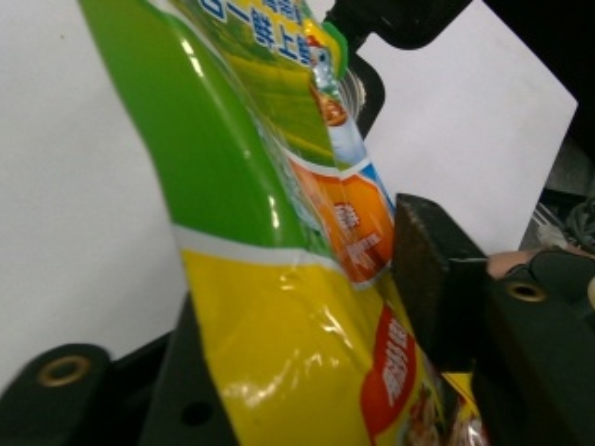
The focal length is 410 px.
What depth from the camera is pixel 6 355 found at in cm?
18.2

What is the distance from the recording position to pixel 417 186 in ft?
0.997

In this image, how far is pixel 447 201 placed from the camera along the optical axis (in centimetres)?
31.2

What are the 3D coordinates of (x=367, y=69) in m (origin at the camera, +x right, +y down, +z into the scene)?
(0.035, -0.077, 0.201)

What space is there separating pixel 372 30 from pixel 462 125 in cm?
17.4

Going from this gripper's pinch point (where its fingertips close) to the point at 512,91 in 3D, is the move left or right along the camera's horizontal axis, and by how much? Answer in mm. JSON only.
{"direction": "right", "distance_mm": 193}

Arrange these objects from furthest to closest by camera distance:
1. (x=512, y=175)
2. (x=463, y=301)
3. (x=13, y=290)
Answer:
(x=512, y=175) > (x=13, y=290) > (x=463, y=301)

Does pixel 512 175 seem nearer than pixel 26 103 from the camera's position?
No

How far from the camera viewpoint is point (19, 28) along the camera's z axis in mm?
223

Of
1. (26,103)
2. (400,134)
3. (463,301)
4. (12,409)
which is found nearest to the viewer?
(12,409)

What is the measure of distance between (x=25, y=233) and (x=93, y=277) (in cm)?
3.8

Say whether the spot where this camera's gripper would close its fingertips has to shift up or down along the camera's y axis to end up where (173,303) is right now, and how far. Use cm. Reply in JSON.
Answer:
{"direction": "down", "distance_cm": 4.1}

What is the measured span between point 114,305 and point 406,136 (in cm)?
23.5

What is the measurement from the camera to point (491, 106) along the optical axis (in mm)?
361

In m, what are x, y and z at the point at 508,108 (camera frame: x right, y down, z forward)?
(0.196, -0.106, 0.370)

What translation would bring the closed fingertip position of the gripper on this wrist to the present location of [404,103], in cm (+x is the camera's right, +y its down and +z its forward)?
(7.4, -9.8, 21.0)

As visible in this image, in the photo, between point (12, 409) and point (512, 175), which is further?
point (512, 175)

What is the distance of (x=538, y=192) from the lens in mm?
355

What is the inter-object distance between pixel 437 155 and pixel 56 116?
263 mm

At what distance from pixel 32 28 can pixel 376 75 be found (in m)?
0.192

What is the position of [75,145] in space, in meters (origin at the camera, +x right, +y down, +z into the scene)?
(-0.119, -0.041, 0.218)

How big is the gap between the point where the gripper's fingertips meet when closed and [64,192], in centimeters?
16.6

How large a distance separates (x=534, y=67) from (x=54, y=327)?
46.2cm

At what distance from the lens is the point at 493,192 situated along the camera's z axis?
33.3cm

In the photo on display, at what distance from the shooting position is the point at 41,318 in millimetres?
191

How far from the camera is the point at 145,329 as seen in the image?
207 millimetres

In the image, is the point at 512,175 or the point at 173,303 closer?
the point at 173,303
